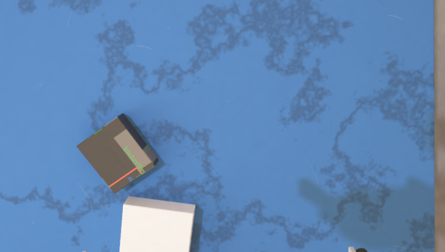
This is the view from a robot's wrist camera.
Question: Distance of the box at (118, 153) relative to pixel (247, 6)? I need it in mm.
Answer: 231 mm

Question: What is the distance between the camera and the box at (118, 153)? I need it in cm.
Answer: 45.8 cm

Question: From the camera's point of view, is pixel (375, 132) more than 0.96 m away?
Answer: no

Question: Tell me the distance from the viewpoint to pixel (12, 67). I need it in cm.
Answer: 46.3 cm

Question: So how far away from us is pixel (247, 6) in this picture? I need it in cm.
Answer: 44.2 cm

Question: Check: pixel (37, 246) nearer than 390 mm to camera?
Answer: no

